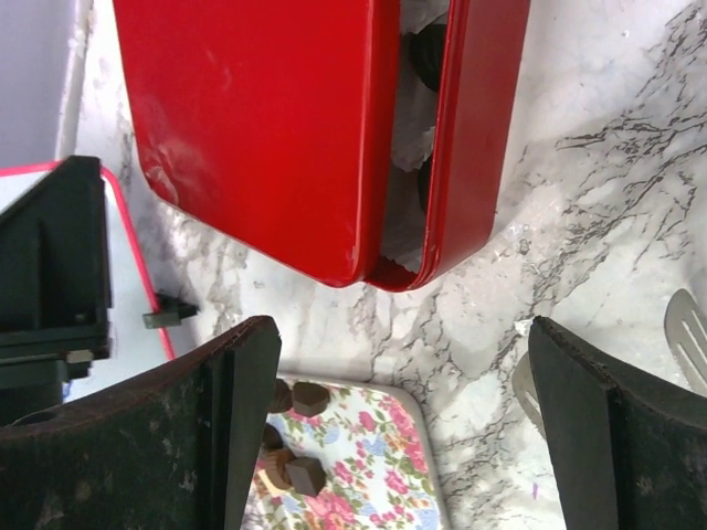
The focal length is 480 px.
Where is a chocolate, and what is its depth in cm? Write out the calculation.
Pixel: (304, 468)
Edges: (298, 458), (316, 495)
Size in the image = sqrt((316 - 298)**2 + (495 - 458)**2) = 41 px
Real size ~ 3.2 cm
Distance = focal length * real size / size in the image = 480 * 3.2 / 41 = 37.5 cm
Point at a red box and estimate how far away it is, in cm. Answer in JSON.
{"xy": [262, 77], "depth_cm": 20.0}
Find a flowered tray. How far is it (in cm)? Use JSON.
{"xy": [366, 436], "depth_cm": 34.5}
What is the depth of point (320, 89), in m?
0.182
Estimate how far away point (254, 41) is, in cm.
19.6
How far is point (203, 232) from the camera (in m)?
0.383
